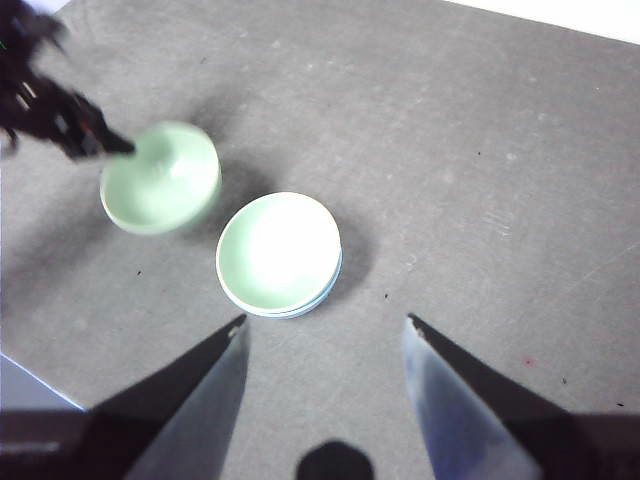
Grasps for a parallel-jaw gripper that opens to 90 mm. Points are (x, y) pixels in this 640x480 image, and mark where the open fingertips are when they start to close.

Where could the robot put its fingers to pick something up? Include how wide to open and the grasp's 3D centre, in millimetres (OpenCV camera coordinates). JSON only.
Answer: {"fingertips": [[206, 271], [262, 282]], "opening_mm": 68, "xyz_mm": [-105, 43, 504]}

